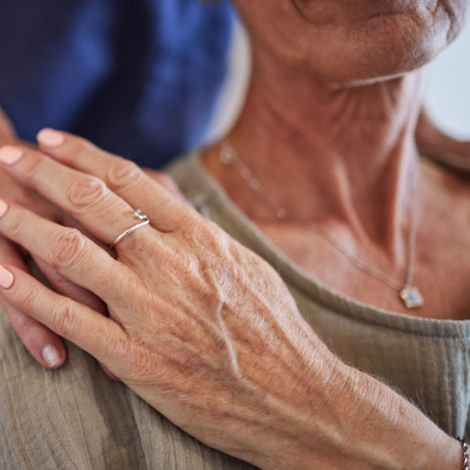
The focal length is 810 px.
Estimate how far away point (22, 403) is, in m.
0.377
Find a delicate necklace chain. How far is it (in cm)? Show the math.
Location: (281, 214)
Edge pixels: (220, 160), (423, 299)
Span in pixels = sqrt((423 - 220)**2 + (299 - 160)**2) = 246 px
Physical span ~ 14.5 cm
Distance from the camera = focal length * physical span / span in pixels = 810 * 14.5 / 246 = 47.7 cm
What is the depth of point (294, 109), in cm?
47.1
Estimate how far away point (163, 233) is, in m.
0.382
